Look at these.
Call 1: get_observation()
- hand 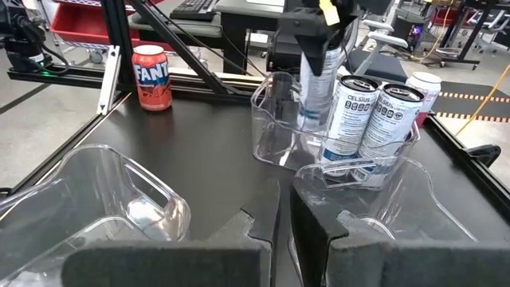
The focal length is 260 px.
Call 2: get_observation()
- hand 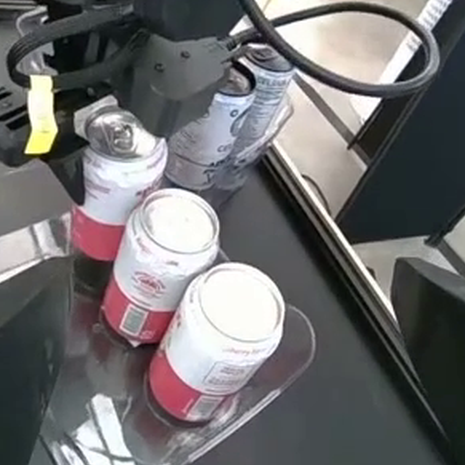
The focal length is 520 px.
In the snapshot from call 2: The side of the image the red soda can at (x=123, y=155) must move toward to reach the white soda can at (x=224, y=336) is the right.
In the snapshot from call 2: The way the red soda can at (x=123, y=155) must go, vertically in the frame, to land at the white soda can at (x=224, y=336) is down.
